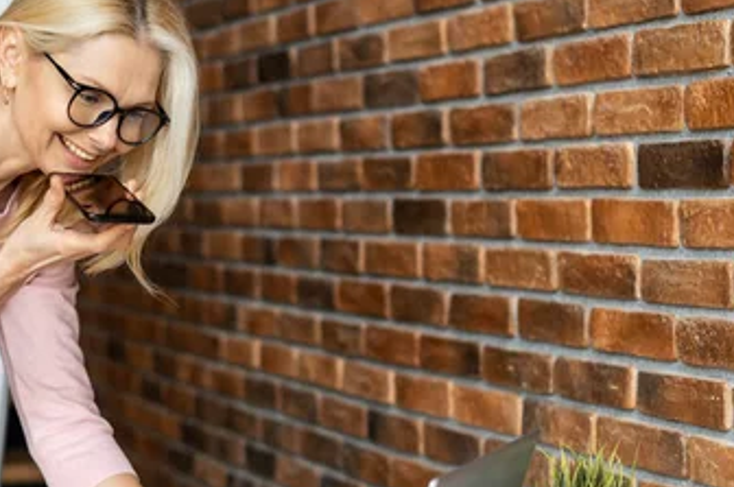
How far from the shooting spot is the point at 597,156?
2.04 metres

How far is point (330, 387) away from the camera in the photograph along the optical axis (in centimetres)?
282

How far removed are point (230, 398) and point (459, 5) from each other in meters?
1.27

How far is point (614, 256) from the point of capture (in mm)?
2012

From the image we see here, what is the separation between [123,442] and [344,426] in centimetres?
149

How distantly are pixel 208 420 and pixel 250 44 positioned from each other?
2.90ft

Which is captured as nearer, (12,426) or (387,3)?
(387,3)

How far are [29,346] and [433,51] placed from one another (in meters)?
0.85

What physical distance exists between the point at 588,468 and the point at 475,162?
720 mm

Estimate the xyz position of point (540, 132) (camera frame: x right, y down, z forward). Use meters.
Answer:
(0.25, -0.16, 2.16)

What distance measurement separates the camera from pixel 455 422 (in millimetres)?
2405

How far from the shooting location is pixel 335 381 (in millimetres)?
2800

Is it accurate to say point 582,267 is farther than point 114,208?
Yes

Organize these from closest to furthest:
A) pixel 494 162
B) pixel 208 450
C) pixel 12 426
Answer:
pixel 494 162 → pixel 208 450 → pixel 12 426

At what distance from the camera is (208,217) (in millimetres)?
3433

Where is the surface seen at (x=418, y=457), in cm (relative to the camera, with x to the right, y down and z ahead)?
(9, 36, 251)

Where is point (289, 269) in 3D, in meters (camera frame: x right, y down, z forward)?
(-0.16, 0.05, 3.00)

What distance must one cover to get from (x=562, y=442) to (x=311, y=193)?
94cm

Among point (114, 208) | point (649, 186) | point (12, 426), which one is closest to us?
point (114, 208)

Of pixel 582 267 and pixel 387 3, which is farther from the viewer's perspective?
pixel 387 3

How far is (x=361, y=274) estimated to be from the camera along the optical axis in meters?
2.71

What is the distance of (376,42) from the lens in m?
2.62

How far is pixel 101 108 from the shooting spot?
5.64 ft
